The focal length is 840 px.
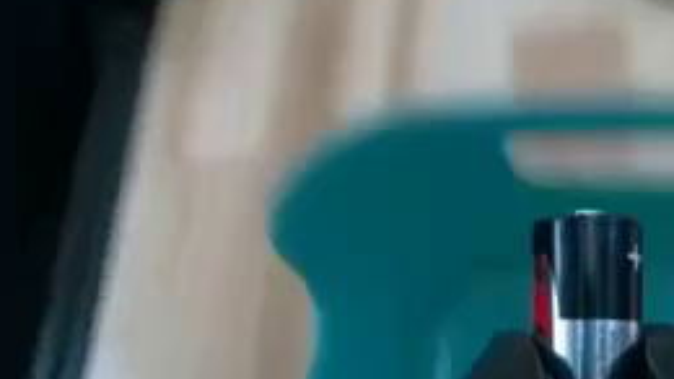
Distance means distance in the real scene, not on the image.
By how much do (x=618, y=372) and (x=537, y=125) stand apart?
0.290 ft

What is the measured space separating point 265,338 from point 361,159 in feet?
0.340

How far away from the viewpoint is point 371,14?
0.989 ft

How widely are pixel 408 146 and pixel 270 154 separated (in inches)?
4.70

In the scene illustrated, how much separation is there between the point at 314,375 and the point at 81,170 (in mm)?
166

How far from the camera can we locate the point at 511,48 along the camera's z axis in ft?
0.887

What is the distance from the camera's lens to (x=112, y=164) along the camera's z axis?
329 millimetres

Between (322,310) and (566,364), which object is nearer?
(566,364)

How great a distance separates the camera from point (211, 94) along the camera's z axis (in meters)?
0.321

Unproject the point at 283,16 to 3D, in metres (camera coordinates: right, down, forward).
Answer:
(-0.018, -0.063, 0.319)

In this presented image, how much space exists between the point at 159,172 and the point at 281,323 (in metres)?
0.081

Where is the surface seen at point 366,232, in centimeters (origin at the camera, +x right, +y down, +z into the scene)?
(0.8, 1.0, 20.4)

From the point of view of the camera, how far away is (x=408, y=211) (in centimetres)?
20.4

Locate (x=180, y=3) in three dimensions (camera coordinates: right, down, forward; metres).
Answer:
(-0.059, -0.072, 0.346)

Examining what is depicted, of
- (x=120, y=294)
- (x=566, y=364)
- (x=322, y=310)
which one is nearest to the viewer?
(x=566, y=364)

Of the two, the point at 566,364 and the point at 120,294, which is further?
the point at 120,294

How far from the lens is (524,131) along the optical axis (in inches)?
6.76

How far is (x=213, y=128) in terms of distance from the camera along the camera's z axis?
31.4 cm

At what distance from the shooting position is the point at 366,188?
194mm

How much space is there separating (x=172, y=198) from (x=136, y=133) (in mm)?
35

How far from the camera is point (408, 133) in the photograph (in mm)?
181

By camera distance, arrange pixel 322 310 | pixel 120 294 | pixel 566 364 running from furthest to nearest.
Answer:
pixel 120 294, pixel 322 310, pixel 566 364
